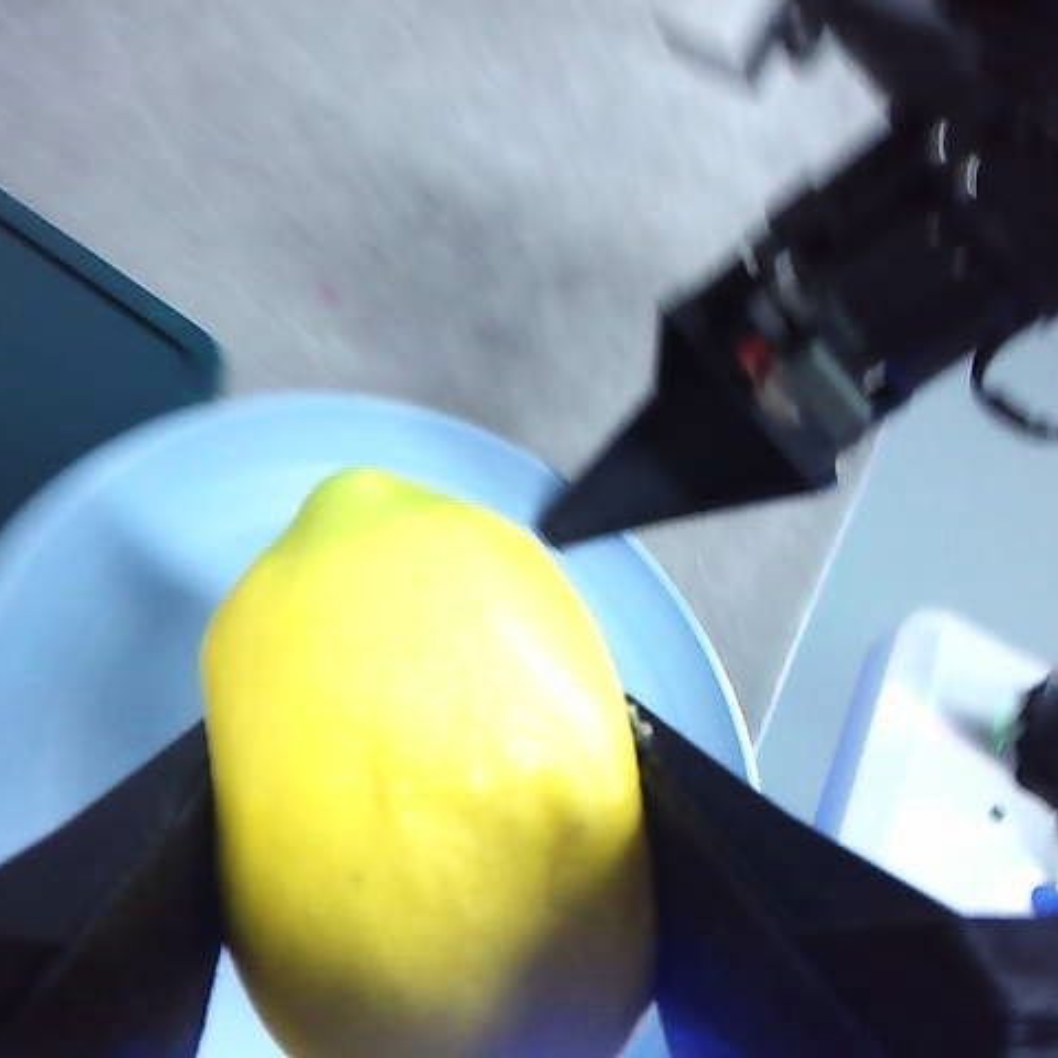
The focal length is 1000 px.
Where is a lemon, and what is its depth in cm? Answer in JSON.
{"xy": [435, 838], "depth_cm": 9.7}
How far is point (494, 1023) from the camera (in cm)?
9.8
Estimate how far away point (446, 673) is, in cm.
10.4
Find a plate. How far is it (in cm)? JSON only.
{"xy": [155, 534], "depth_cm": 31.2}
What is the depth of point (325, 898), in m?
0.099
